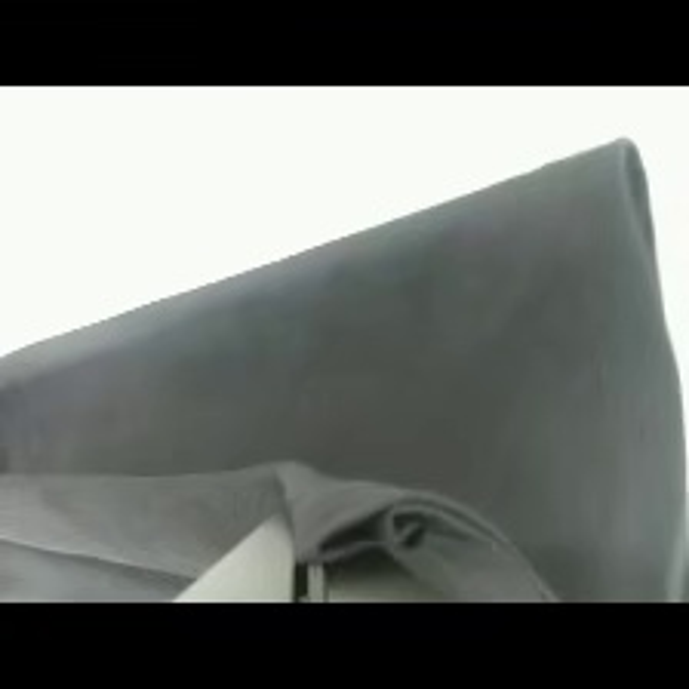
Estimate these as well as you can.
Input: Which of the two, pixel (250, 573) or pixel (389, 158), is further from the camera?
Output: pixel (389, 158)
Input: dist pixel (389, 158) to pixel (250, 573)? A rough figure will do.
Output: 6 inches
Input: Tell me the distance from the viewpoint to pixel (179, 133). A rough figure will do.
Output: 11 inches
Input: does pixel (315, 195) exceed 20 inches in distance from the camera
Output: no
Input: Pixel (450, 124) and pixel (253, 186): how much farther off is the second one? A rough figure will do.
Output: 2 inches
Input: What's the distance from my viewpoint to pixel (401, 115)? A rough figure will do.
Output: 9 inches
Input: Straight-line distance, pixel (450, 124) to pixel (253, 186)? A rough figure will do.
Output: 3 inches
